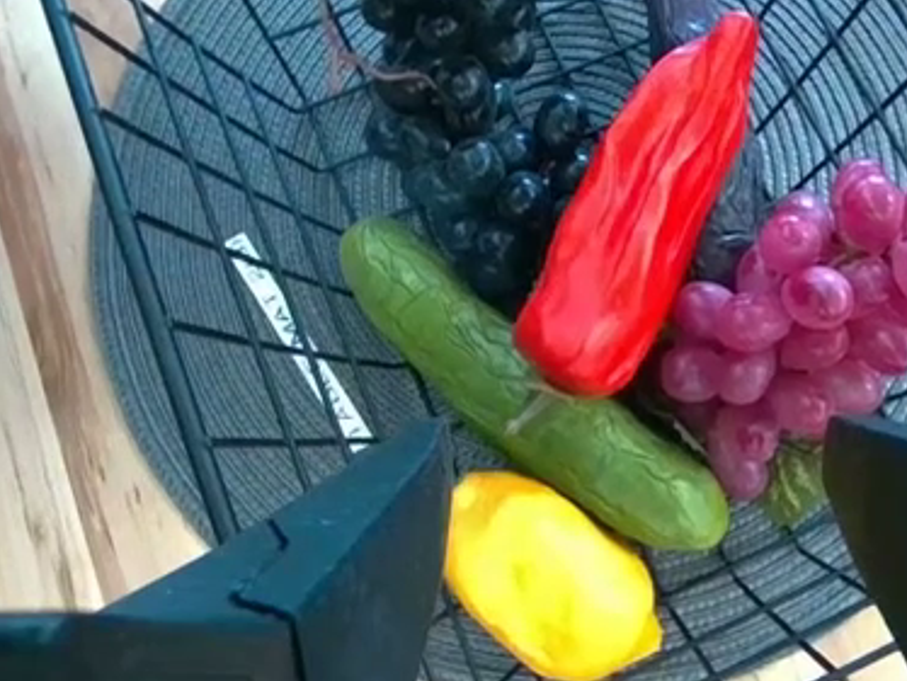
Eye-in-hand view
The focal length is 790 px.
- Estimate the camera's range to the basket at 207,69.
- 312 millimeters
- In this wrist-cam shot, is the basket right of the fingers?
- nope
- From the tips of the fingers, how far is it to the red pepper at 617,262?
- 124 millimeters
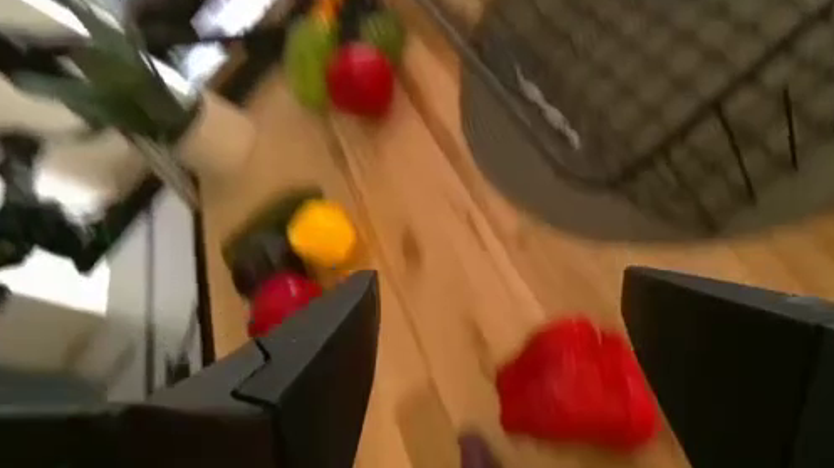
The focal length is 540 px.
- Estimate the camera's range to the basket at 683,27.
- 361 millimeters
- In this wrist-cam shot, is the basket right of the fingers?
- yep
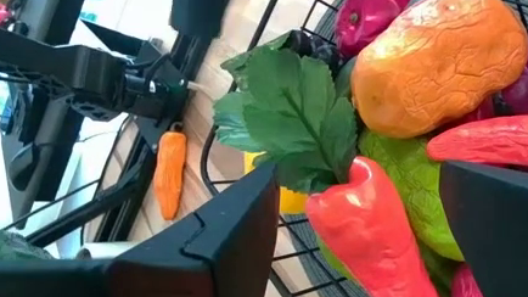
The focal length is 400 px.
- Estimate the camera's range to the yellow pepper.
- 220 millimeters
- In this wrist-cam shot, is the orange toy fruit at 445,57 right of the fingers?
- yep
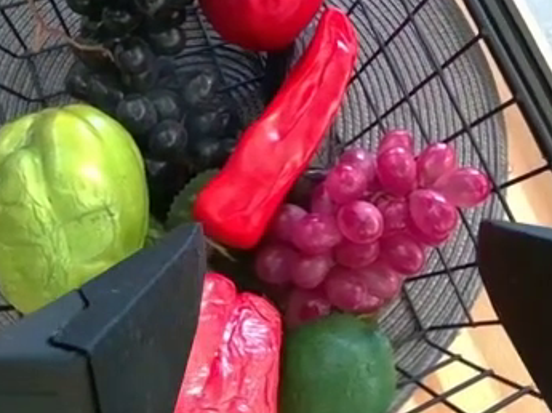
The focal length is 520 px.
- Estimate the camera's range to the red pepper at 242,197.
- 217 millimeters
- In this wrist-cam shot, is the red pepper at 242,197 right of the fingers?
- nope
